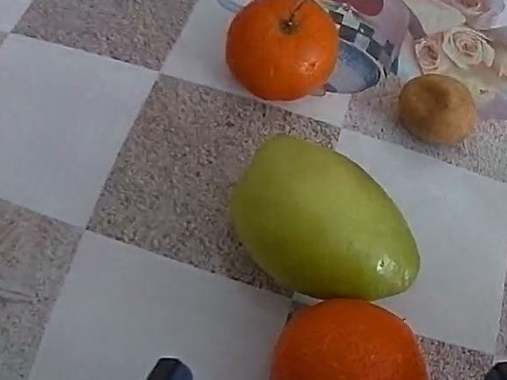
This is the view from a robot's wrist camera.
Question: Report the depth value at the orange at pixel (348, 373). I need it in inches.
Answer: Looks like 5 in.

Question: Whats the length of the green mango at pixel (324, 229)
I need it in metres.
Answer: It measures roughly 0.05 m.

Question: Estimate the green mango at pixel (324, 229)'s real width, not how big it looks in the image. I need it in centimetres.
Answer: Best guess: 4 cm.

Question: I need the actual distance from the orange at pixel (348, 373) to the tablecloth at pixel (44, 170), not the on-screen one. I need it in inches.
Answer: Approximately 5 in.

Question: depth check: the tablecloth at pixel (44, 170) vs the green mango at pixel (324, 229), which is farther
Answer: That's the tablecloth.

